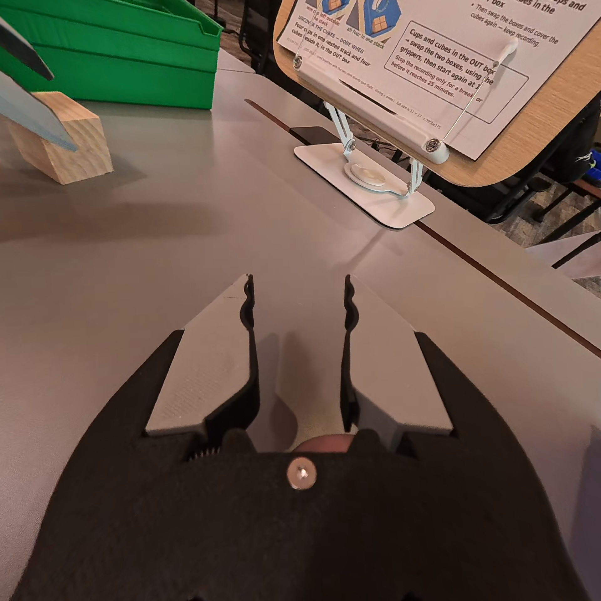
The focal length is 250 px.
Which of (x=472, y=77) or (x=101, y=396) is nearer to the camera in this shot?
(x=101, y=396)

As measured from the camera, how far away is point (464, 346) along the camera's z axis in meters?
0.25

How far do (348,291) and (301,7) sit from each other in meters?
0.38

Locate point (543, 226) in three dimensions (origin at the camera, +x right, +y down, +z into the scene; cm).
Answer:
(285.7, -86.8, 296.8)

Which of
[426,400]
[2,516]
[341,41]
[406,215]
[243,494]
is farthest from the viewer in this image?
[406,215]

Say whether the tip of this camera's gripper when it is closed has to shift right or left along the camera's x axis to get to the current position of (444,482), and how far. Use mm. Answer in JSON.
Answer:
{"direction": "right", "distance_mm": 28}

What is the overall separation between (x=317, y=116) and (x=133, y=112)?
0.38 metres

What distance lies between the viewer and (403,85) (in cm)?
26.0

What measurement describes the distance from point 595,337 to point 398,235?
0.29m

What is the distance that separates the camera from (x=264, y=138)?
1.379 feet

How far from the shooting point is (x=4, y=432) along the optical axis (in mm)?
123

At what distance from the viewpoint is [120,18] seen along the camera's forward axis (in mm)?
287

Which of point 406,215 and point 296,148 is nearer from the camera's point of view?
point 406,215

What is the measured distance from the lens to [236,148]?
370 millimetres

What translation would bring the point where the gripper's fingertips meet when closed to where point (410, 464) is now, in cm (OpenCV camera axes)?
(2.3, 4.8, -10.1)

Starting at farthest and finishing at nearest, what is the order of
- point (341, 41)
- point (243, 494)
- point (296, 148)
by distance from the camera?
1. point (296, 148)
2. point (341, 41)
3. point (243, 494)

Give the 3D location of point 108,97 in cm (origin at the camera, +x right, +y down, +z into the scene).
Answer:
(-25.6, -27.2, 33.7)

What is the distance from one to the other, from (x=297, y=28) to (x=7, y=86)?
0.991ft

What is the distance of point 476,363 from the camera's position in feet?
0.80

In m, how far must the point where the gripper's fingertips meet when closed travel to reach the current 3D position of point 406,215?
0.30

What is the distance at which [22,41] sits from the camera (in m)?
0.19

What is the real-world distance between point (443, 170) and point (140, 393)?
31.7 centimetres

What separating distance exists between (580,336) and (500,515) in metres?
0.43

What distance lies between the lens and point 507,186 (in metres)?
1.35

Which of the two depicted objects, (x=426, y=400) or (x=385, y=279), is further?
(x=385, y=279)

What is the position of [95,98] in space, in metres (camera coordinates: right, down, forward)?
(-0.270, -0.265, 0.332)

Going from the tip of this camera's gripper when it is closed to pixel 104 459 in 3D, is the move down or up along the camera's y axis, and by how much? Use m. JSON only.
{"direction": "down", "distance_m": 0.049}
